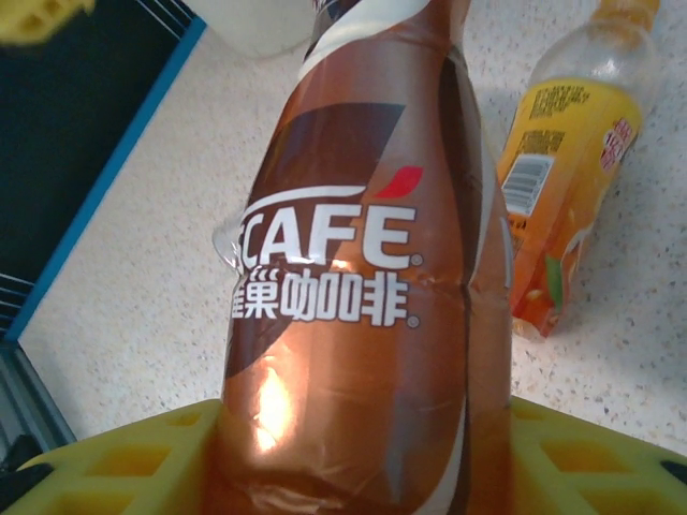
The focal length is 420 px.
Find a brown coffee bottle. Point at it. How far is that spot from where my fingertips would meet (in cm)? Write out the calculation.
Where the fingertips would meet: at (351, 417), depth ≈ 9.3 cm
Brown coffee bottle: at (366, 394), depth ≈ 5.8 cm
Ahead = object depth - fingertip depth = 5.8 - 9.3 = -3.5 cm
Right of the fingertips ≈ 0.2 cm
Down from the fingertips ≈ -1.6 cm
Straight-line distance = sqrt(ahead^2 + right^2 + down^2) = sqrt((-3.5)^2 + 0.2^2 + (-1.6)^2) = 3.9 cm
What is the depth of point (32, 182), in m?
0.57
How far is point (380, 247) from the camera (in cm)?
6.3
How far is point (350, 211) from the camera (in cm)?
6.5
